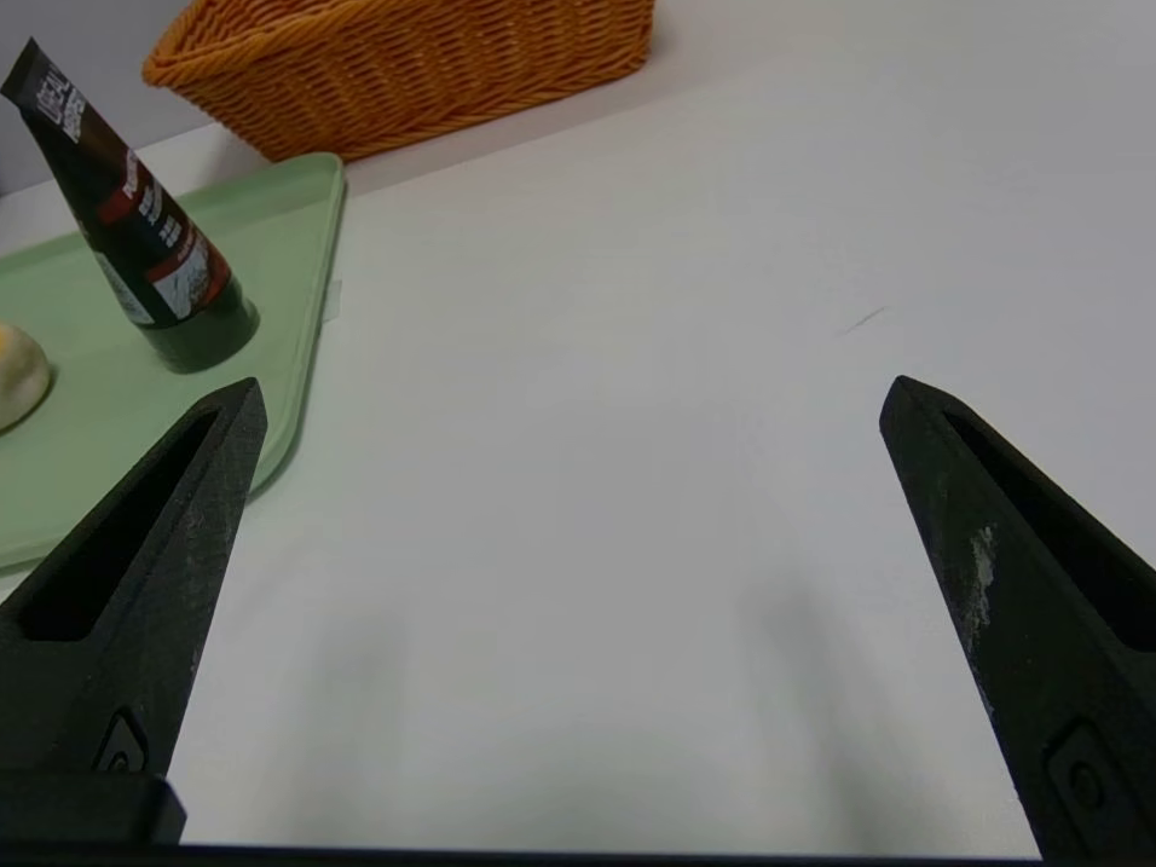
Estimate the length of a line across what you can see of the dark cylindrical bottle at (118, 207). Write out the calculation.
Physical size ≈ 3.4 cm
Endpoints: (84, 235), (155, 178)
Size in pixels = √((155 - 84)² + (235 - 178)²) = 91 px
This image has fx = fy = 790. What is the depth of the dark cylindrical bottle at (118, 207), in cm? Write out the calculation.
Depth = focal length · physical size / size in pixels = 790 · 3.4 / 91 = 29.5 cm
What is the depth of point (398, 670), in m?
0.208
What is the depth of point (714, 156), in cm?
34.0
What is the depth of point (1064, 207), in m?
0.255
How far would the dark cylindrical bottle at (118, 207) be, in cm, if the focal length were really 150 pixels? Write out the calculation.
Depth = focal length · physical size / size in pixels = 150 · 3.4 / 91 = 5.6 cm
